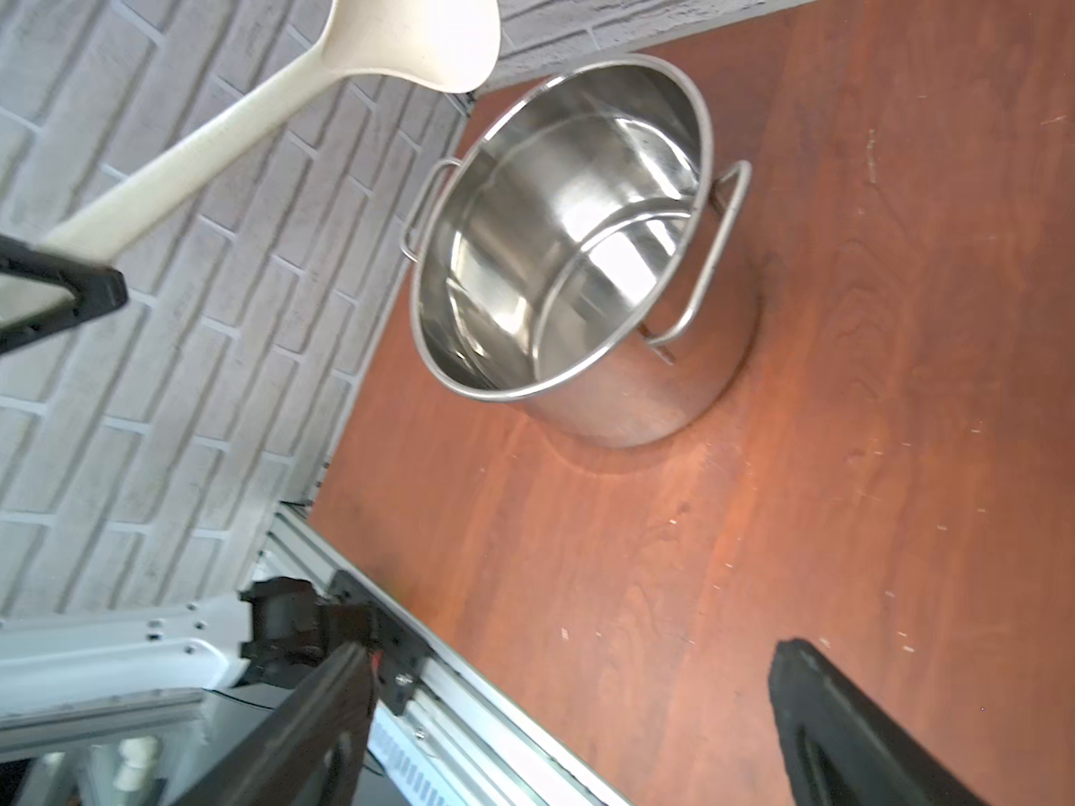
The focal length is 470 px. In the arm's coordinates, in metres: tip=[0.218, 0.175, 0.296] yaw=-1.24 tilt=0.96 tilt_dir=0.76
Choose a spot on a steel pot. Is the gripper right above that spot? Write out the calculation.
Steel pot: pixel (577, 311)
Where the gripper would land: (792, 626)
Offset right in the image ≈ -0.171 m
Offset up in the image ≈ 0.290 m
Image right, in the arm's axes = (cos(yaw), sin(yaw)) = (cos(-1.24), sin(-1.24)) = (0.325, -0.946)
Image up, in the arm's axes = (-sin(yaw), cos(yaw)) = (0.946, 0.325)
Move = offset right × image right + offset up × image up = -0.171 × (0.325, -0.946) + 0.290 × (0.946, 0.325) = (0.219, 0.256) m
Goal = tip + move = (0.218, 0.175) + (0.219, 0.256) = (0.437, 0.431) m
Length of the move = √(0.219² + 0.256²) = 0.337 m
Lined up (within 0.02 m)? 0.337 ≥ 0.02, so no
